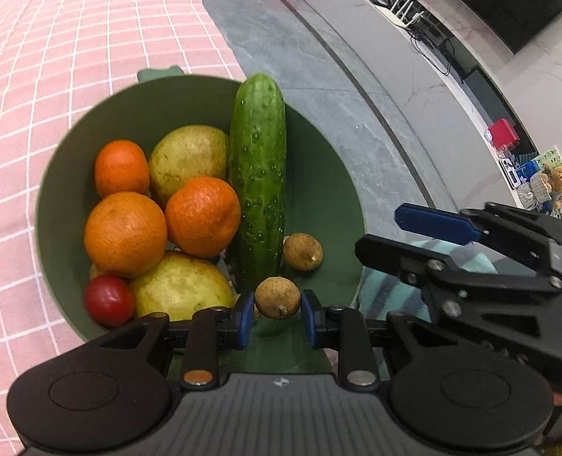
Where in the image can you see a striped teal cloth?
(391, 288)

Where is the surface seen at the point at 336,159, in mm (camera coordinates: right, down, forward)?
(40, -49, 191)

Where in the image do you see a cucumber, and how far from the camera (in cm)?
(258, 176), 16.6 cm

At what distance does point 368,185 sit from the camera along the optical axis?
3.036 ft

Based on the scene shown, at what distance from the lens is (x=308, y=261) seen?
0.612 ft

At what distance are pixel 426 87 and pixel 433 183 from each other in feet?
1.55

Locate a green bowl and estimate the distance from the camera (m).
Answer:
[328,191], 0.199 m

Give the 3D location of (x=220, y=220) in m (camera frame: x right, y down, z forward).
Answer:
(-0.033, -0.004, 0.148)

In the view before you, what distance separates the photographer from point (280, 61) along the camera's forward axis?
1019 mm

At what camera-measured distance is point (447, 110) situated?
3.364 ft

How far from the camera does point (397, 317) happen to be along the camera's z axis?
0.300ft

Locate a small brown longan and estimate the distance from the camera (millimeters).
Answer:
[302,251], 186 millimeters

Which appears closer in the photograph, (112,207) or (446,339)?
(446,339)

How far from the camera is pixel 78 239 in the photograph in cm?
13.2

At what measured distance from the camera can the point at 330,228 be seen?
196 millimetres

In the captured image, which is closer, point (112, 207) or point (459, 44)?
point (112, 207)

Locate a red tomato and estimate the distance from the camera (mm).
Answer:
(109, 299), 114 mm

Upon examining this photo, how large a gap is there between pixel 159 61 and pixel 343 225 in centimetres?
28.1

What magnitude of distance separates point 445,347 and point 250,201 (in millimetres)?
134

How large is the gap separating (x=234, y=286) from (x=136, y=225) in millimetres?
97

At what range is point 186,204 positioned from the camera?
0.14 m

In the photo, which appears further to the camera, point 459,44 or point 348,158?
point 459,44
